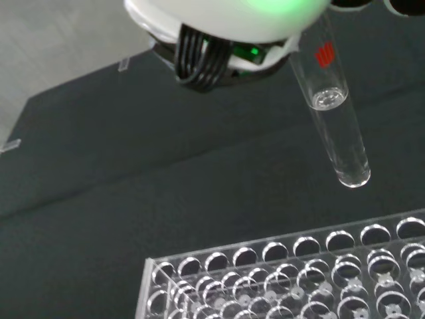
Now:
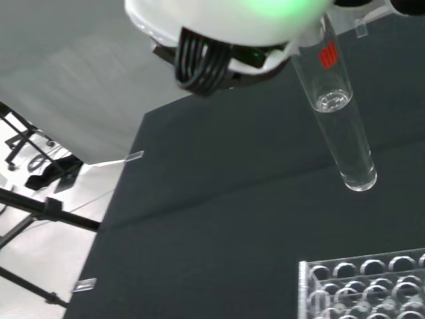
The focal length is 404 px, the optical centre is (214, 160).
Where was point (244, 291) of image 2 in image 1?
[102, 293]
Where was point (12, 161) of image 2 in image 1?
out of view
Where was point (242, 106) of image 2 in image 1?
[130, 90]
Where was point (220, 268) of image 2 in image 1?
[82, 269]
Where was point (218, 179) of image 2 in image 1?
[95, 169]
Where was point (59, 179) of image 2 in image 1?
out of view
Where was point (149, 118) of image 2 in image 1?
[33, 103]
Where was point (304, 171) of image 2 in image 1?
[181, 159]
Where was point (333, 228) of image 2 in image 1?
[201, 219]
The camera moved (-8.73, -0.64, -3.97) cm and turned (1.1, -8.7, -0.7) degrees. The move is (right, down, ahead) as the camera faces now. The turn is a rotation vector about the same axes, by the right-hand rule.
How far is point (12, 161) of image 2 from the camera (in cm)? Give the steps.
Same point in image 1: out of view, so can't triangulate
Estimated depth ≈ 268.9 cm
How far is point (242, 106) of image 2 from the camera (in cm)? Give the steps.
Same point in image 1: (130, 90)
Lens distortion: small
Without the rotation = (130, 90) rotated by (-1.1, 8.7, 0.7) degrees = (193, 99)
Disparity in x = 193 - 242 = -49 px
Pixels from centre = 193 - 214 = -21 px
Depth = (focal length * move right - pixels from centre * move ahead) / disparity = (404 * (-8.73) - (-21) * (-3.97)) / (-49) = (-3526.92 - 83.37) / (-49) = -3610.29 / (-49) = 73.7 cm
